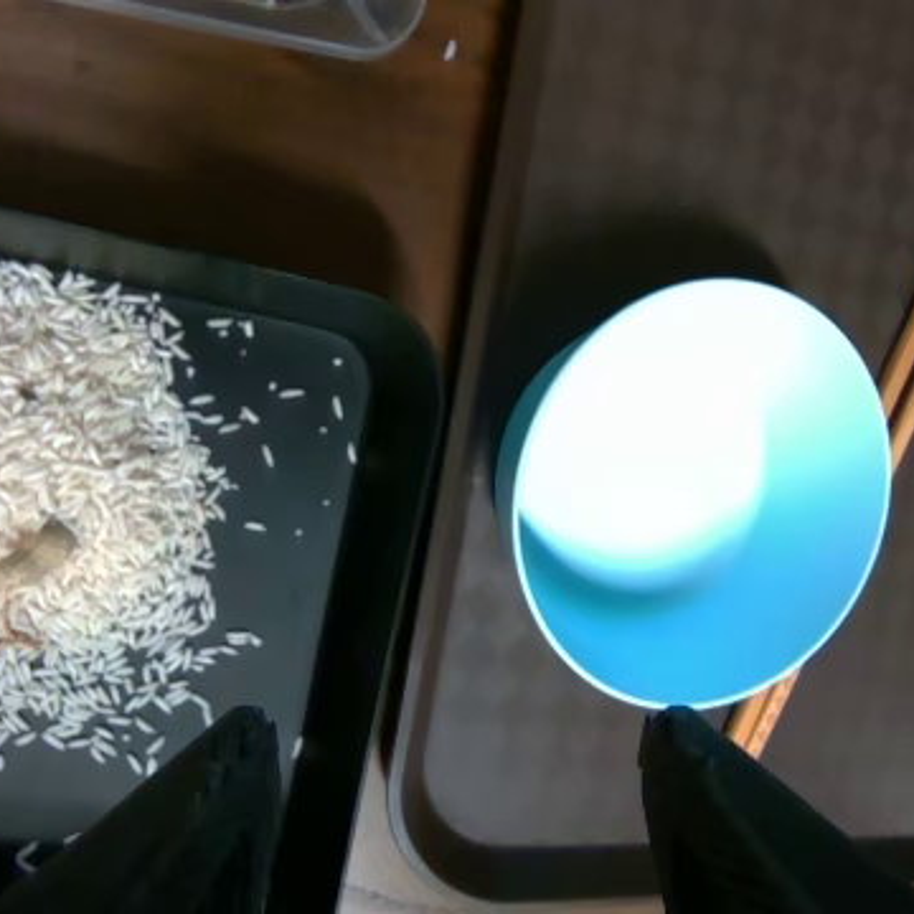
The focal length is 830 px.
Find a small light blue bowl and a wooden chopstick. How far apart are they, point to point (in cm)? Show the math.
Small light blue bowl: pixel (694, 443), depth ≈ 26.6 cm
Wooden chopstick: pixel (910, 389), depth ≈ 29.8 cm
Difference in the image plane ≈ 9.0 cm
Depth difference = 29.8 − 26.6 = 3.2 cm
Straight-line distance = √(difference in the image plane² + depth difference²) = √(9.0² + 3.2²) = 9.6 cm
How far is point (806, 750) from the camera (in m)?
0.308
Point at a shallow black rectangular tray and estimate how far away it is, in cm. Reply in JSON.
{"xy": [311, 585], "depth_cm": 24.2}
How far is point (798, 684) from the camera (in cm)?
30.2
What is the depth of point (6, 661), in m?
0.217
